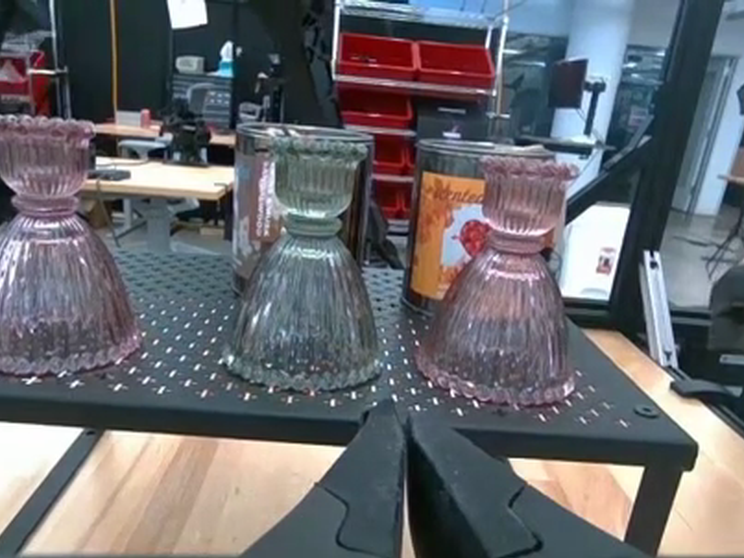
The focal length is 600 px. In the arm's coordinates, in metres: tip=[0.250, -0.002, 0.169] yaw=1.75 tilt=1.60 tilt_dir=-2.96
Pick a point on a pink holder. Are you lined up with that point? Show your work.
Pink holder: pixel (43, 259)
Going straight down, the gripper lands: below the picture
Error right in the picture ~ -0.125 m
Error up in the picture ~ 0.119 m
Picture right, in the arm's axes = (cos(yaw), sin(yaw)) = (cos(1.75), sin(1.75)) = (-0.178, 0.984)
Picture up, in the arm's axes = (-sin(yaw), cos(yaw)) = (-0.984, -0.178)
Move = error right * picture right + error up * picture up = -0.125 * (-0.178, 0.984) + 0.119 * (-0.984, -0.178) = (-0.095, -0.144) m
Target = tip + move = (0.250, -0.002) + (-0.095, -0.144) = (0.155, -0.146) m
Distance to move = sqrt((-0.095)**2 + (-0.144)**2) = 0.173 m
Lined up (within 0.02 m)? 0.173 >= 0.02, so no
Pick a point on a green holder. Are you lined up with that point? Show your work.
Green holder: pixel (301, 268)
Going straight down, the gripper lands: below the picture
Error right in the picture ~ -0.031 m
Error up in the picture ~ 0.129 m
Picture right, in the arm's axes = (cos(yaw), sin(yaw)) = (cos(1.75), sin(1.75)) = (-0.178, 0.984)
Picture up, in the arm's axes = (-sin(yaw), cos(yaw)) = (-0.984, -0.178)
Move = error right * picture right + error up * picture up = -0.031 * (-0.178, 0.984) + 0.129 * (-0.984, -0.178) = (-0.121, -0.053) m
Target = tip + move = (0.250, -0.002) + (-0.121, -0.053) = (0.129, -0.055) m
Distance to move = sqrt((-0.121)**2 + (-0.053)**2) = 0.132 m
Lined up (within 0.02 m)? 0.132 >= 0.02, so no
